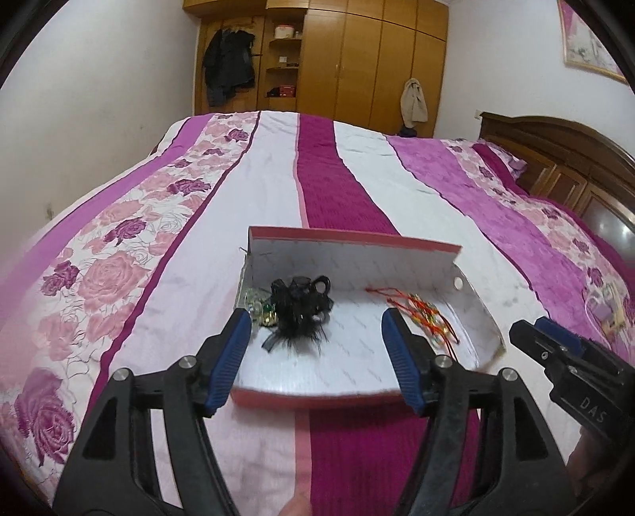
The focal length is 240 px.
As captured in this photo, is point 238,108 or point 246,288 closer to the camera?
point 246,288

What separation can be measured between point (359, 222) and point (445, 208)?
314mm

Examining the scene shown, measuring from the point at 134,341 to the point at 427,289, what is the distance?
0.378 meters

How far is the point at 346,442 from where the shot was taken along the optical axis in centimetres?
15.3

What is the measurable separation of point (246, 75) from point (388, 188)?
262.5 cm

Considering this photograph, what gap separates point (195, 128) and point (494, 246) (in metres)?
1.231

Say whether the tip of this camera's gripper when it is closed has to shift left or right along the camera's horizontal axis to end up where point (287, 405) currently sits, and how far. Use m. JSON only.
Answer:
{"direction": "left", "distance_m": 0.020}

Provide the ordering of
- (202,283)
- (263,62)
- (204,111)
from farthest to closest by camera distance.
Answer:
(204,111) > (263,62) > (202,283)

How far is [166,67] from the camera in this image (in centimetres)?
158.8

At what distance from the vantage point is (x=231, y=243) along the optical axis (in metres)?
0.354

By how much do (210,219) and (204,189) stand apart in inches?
5.83

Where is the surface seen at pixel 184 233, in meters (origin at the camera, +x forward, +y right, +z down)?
(0.355, -0.208, -0.032)

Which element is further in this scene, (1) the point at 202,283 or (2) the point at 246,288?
(1) the point at 202,283

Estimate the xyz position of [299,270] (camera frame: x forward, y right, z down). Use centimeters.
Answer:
(28.6, -1.6, 2.1)

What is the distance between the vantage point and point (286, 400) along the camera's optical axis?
0.153 metres

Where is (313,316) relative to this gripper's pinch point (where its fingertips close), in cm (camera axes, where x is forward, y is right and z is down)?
(13.4, 0.1, 3.5)

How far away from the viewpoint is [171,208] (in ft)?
1.358

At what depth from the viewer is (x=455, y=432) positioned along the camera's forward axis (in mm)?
42

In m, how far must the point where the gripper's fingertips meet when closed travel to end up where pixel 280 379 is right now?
0.107

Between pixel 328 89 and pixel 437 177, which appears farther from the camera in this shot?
pixel 328 89

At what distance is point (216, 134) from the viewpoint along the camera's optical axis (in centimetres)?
92.5

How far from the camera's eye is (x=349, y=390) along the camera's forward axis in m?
0.194

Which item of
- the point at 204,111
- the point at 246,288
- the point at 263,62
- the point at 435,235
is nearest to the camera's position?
the point at 246,288

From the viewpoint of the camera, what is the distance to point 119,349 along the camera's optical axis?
18.0 cm

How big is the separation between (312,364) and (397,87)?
2.721 m

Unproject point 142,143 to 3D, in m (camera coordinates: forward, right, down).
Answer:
(1.648, -1.557, -1.002)

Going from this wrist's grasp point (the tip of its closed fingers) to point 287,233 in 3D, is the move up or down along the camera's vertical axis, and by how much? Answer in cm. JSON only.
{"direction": "up", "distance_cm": 5.5}
